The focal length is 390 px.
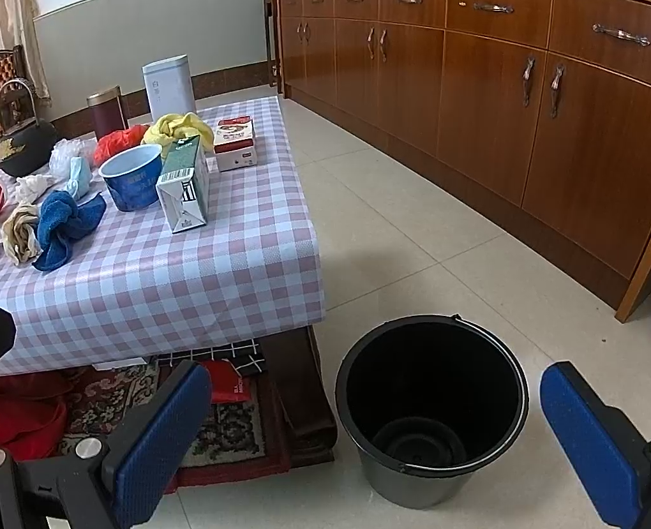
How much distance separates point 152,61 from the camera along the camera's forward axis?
234.9cm

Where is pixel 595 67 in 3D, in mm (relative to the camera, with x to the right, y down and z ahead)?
(569, -427, 614)

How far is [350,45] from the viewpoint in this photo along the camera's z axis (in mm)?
1506

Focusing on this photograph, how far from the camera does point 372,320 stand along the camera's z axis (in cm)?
86.6

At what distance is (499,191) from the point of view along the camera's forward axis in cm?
104.6

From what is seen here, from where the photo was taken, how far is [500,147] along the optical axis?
3.207ft

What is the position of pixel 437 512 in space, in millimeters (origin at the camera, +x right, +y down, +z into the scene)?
(165, 399, 517)

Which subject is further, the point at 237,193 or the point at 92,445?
the point at 237,193

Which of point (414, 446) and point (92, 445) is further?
point (414, 446)

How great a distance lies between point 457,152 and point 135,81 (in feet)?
7.849

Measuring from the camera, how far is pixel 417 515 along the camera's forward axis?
1.698 ft

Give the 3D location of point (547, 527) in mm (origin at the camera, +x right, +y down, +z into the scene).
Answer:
(339, 436, 452)

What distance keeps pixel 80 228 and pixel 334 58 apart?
1626 mm

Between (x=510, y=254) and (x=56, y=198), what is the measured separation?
1.037 metres

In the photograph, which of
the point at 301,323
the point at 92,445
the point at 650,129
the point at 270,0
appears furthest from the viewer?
the point at 270,0

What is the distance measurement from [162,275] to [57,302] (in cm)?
12.3

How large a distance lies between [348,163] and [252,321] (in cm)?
124.4

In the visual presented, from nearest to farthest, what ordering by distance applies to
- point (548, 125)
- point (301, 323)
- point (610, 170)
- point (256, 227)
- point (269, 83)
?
point (256, 227) → point (301, 323) → point (610, 170) → point (548, 125) → point (269, 83)

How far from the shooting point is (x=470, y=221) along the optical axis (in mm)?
1144

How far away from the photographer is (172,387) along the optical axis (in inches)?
3.84

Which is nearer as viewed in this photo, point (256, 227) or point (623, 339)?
point (256, 227)

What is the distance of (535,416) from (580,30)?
821 millimetres

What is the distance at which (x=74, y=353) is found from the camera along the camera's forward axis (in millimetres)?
346
